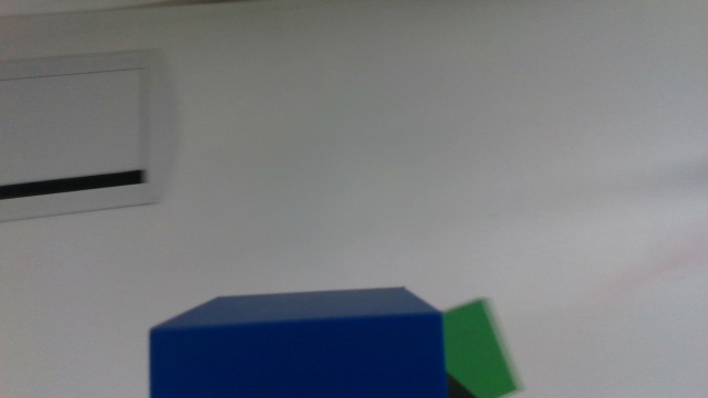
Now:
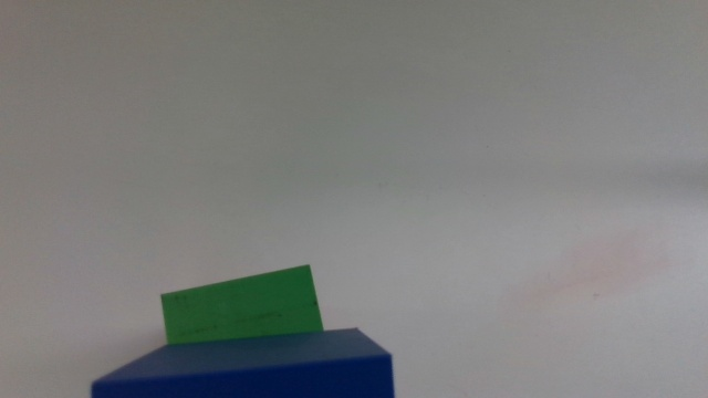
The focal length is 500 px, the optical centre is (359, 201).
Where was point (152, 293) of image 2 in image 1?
hidden
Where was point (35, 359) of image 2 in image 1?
out of view
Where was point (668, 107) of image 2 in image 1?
out of view
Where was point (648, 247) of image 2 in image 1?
out of view
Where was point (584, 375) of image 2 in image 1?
[687, 375]
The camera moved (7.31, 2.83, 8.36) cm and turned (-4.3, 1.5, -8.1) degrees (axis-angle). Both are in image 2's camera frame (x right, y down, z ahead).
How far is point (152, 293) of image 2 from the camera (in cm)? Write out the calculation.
In image 1: hidden, so can't triangulate
Estimated depth ≈ 25.8 cm
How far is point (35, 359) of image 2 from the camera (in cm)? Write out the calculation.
In image 1: out of view, so can't triangulate
Estimated depth ≈ 25.5 cm
